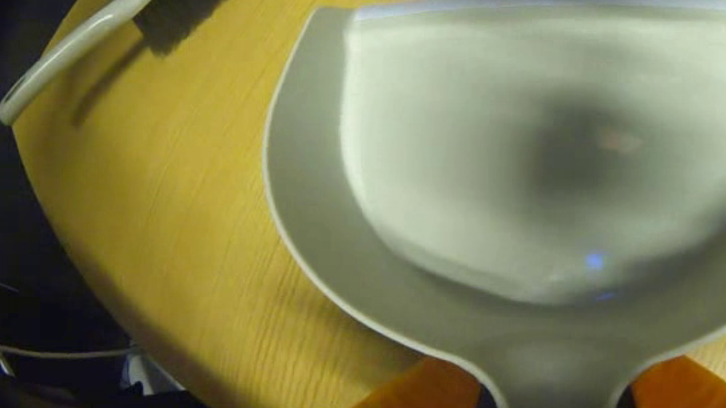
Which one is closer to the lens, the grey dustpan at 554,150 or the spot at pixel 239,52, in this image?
Pretty sure it's the grey dustpan at 554,150.
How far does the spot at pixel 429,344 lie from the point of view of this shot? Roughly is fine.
Depth: 0.12 meters.
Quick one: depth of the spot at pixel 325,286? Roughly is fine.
Looks like 0.14 meters.
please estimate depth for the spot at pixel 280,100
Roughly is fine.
Approximately 0.17 meters.
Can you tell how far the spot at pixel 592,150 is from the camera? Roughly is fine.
0.14 meters from the camera.
